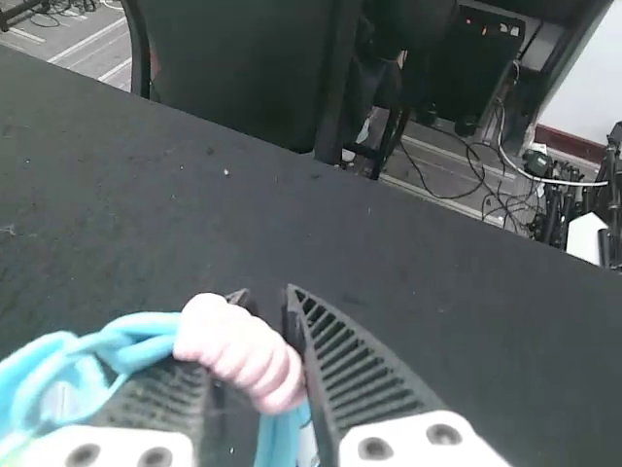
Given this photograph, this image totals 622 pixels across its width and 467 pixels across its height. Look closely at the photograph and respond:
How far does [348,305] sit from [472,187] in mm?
1034

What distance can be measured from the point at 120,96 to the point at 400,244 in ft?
0.97

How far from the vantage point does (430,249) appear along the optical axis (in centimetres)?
34.7

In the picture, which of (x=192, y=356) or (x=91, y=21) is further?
(x=91, y=21)

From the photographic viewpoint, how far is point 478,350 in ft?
1.00

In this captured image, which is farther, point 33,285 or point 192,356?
point 33,285

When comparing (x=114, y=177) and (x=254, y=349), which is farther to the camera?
(x=114, y=177)

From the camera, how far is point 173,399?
0.09 meters

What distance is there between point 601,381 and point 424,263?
138mm

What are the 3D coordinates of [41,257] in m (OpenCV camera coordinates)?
(-0.194, 0.021, 0.326)

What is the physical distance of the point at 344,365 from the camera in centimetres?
9.7

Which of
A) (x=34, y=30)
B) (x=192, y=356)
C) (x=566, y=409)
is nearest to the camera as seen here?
(x=192, y=356)

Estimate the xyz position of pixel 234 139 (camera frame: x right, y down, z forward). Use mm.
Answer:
(-64, -81, 402)

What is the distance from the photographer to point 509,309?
1.057ft

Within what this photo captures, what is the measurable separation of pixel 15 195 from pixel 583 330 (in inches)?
17.52

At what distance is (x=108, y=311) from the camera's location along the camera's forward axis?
307 mm

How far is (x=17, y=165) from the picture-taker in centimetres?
37.2

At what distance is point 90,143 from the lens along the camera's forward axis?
38.9 cm

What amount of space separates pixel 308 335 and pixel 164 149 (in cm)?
32.3

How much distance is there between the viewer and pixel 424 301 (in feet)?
1.06

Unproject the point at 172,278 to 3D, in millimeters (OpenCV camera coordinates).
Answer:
(-97, 36, 321)

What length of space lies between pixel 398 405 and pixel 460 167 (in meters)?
1.28

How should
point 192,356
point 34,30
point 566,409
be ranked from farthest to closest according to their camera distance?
point 34,30
point 566,409
point 192,356
